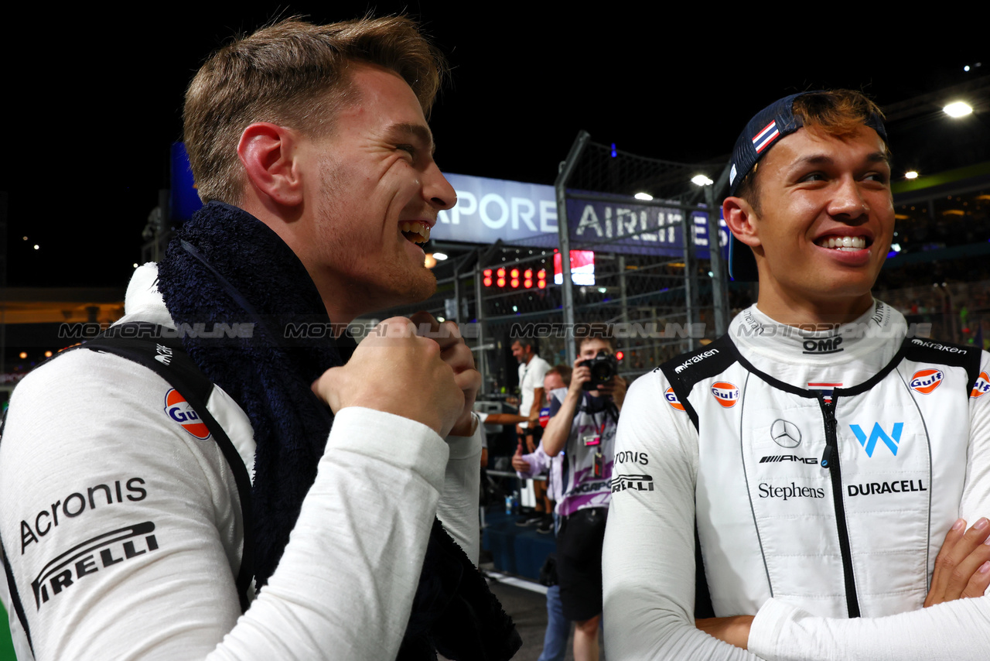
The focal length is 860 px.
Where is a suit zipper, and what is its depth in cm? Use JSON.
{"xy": [838, 501], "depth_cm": 83.8}
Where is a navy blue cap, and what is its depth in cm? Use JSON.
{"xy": [756, 151], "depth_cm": 95.1}
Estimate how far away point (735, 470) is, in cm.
86.1
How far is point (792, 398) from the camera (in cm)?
89.1
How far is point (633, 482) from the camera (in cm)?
85.7
